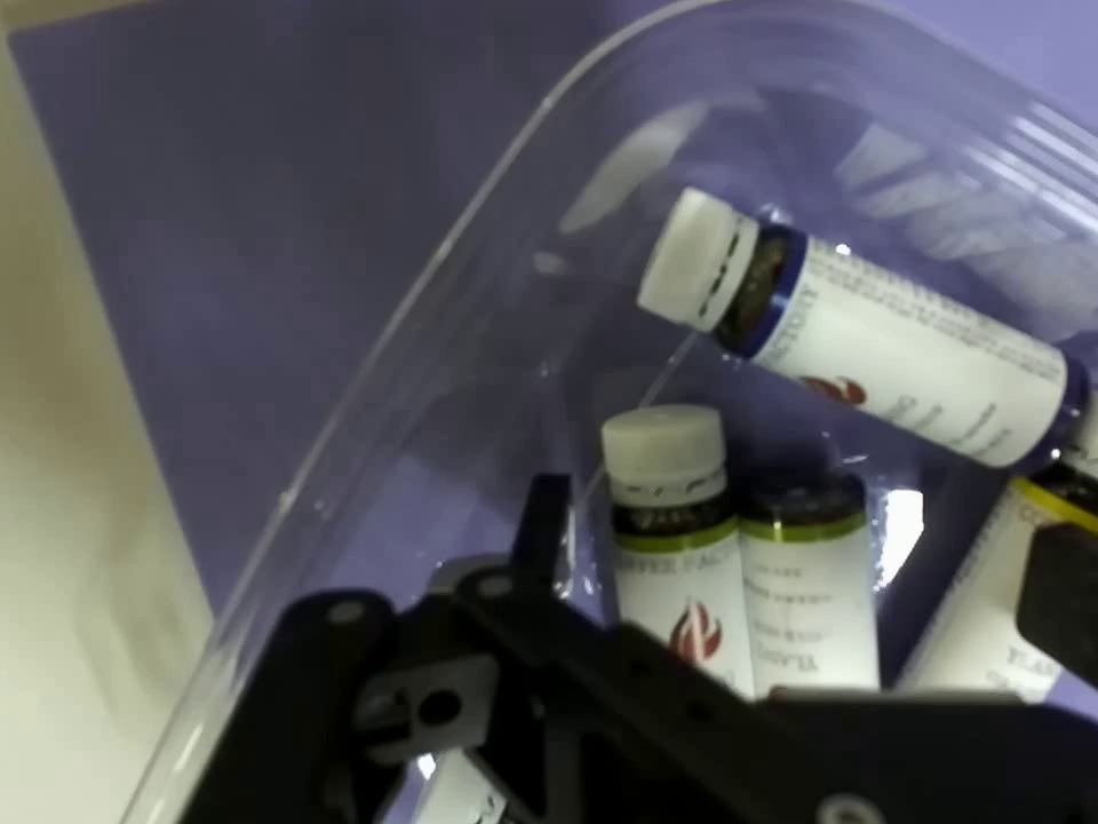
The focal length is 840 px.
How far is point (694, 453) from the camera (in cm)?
14.9
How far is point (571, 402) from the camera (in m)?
0.164
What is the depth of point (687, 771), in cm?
7.7
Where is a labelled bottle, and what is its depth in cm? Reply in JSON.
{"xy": [801, 307], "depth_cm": 13.9}
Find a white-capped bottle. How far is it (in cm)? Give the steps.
Position in the image: (678, 559)
Endpoints: (616, 560), (738, 548)
Size in pixels = sqrt((738 - 616)^2 + (560 - 548)^2) = 123 px
True size: about 2.2 cm
Depth = focal length * true size / size in pixels = 840 * 2.2 / 123 = 15.0 cm
